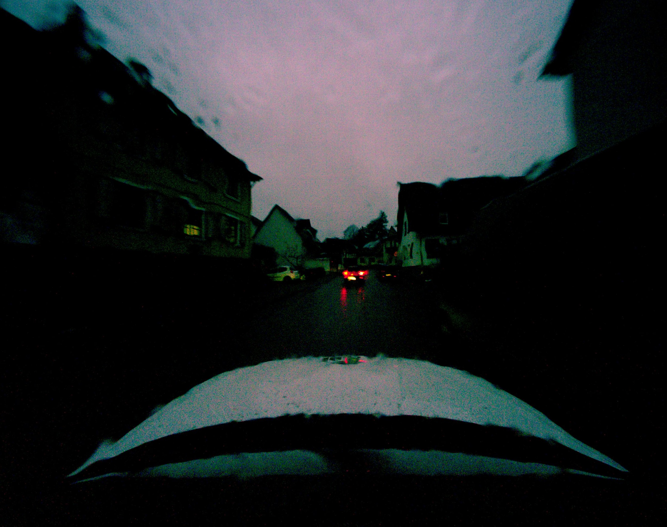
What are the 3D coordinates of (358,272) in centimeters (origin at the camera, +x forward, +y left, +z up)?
(1885, -153, -74)

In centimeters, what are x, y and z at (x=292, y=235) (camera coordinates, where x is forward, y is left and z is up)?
(3421, 625, 360)

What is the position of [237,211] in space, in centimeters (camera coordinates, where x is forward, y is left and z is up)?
(1566, 631, 313)

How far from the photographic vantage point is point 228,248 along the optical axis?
14.7m

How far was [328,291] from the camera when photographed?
1371cm

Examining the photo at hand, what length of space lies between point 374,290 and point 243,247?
28.9 ft

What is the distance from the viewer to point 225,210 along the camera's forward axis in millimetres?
14477

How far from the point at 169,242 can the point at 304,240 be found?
23611 mm

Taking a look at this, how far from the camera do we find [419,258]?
23.1 metres

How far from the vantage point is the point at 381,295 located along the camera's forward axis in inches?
491

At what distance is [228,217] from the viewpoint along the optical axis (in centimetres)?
1483

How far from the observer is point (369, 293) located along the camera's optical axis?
12957 millimetres

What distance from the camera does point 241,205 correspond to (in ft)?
52.8

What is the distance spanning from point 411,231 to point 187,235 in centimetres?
2001

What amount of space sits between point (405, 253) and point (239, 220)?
1961 cm

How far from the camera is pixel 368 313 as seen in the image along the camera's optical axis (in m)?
7.89

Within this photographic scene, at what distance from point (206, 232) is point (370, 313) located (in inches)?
384

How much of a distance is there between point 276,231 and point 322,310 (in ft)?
91.3
